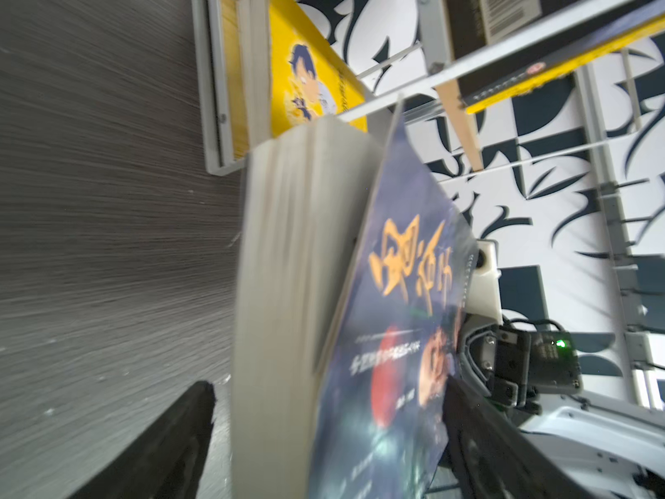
* **camera range to the yellow cartoon-cover book at (318,87) (cm):** 29.7
* **tool-frame up/down offset to the yellow cartoon-cover book at (318,87) (cm; count down as positive):** -9.0
